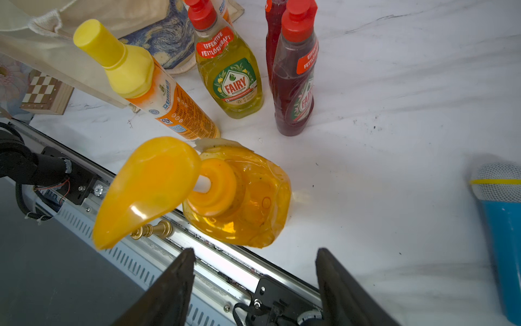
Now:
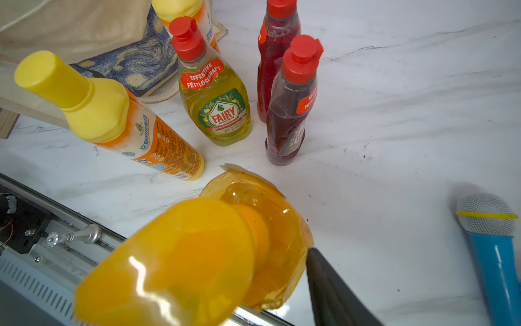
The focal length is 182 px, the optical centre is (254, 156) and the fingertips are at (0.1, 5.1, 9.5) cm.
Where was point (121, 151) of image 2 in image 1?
[148, 108]
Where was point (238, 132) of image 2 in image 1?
[250, 104]
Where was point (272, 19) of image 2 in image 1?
out of view
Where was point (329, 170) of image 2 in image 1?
[337, 140]
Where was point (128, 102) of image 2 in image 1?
[153, 66]
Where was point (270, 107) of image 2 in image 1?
[273, 71]
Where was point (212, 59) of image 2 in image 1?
[223, 28]
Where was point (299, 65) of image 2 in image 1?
[295, 23]
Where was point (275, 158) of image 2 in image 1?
[282, 126]
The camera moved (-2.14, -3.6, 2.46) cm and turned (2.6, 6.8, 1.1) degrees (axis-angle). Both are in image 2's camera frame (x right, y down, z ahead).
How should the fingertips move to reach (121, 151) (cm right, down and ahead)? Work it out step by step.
Same point in image 1: (148, 108)
Lens distortion: small, but non-square pixels can throw off triangulation
Estimated depth ≈ 17.5 cm
Right of the camera = (x - centre x) × depth / focal length = (121 - 254) × 17.5 / 182 = -12.8 cm
Down from the camera = (y - centre y) × depth / focal length = (151 - 156) × 17.5 / 182 = -0.5 cm
Offset = (right, down, depth) - fingertips = (-12.8, -0.5, 17.5) - (0.1, 5.1, 9.5) = (-12.9, -5.6, 8.0) cm
Would the fingertips close on that exact spot? no
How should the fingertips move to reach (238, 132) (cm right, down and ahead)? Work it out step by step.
Same point in image 1: (250, 104)
Lens distortion: small, but non-square pixels can throw off triangulation
Estimated depth ≈ 32.1 cm
Right of the camera ≈ -2.9 cm
Down from the camera ≈ -3.9 cm
Offset = (right, down, depth) - fingertips = (-2.9, -3.9, 32.1) - (0.1, 5.1, 9.5) = (-3.0, -9.0, 22.6) cm
Would the fingertips close on that exact spot? no
